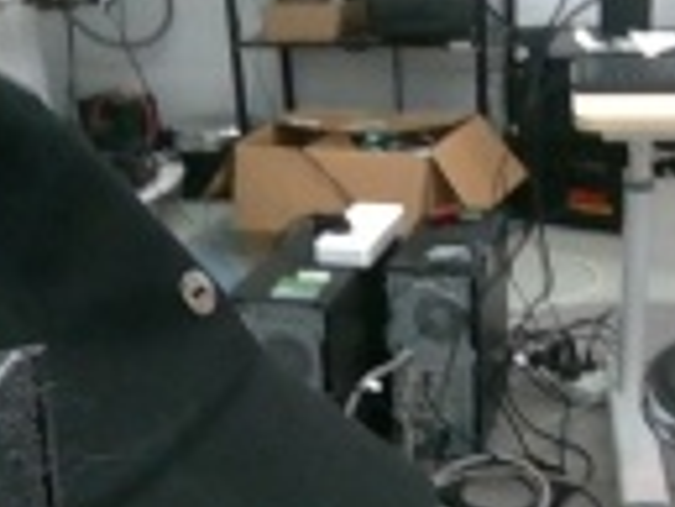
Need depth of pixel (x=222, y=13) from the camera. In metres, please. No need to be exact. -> 3.5
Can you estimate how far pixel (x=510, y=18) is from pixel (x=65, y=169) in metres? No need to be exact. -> 3.0
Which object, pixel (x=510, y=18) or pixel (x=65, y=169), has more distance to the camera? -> pixel (x=510, y=18)
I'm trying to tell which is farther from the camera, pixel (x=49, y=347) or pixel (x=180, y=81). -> pixel (x=180, y=81)
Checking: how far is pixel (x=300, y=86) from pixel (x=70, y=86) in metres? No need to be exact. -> 0.7
